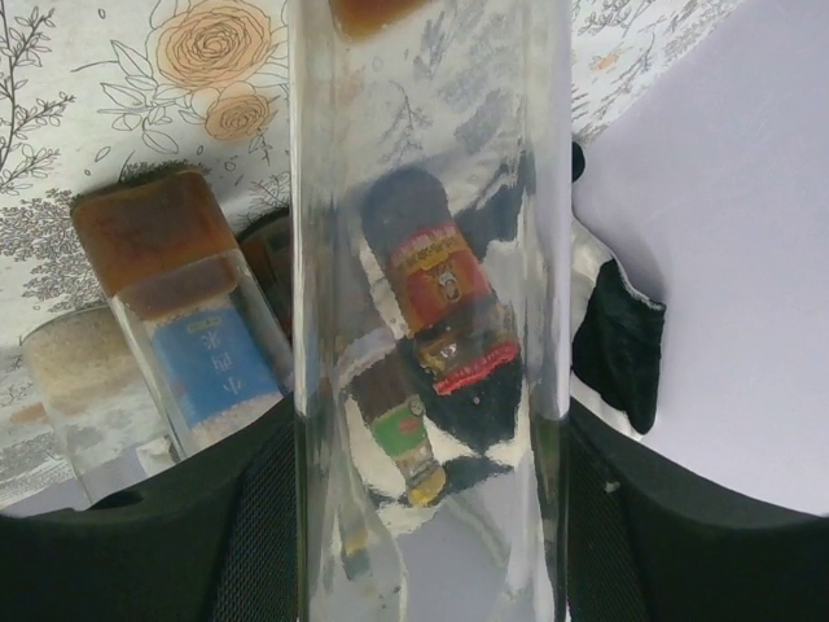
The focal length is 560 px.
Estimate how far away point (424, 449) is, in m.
0.108
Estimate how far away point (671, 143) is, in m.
0.487
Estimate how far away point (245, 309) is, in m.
0.236
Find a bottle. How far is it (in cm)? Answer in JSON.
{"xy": [187, 301], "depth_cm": 22.2}
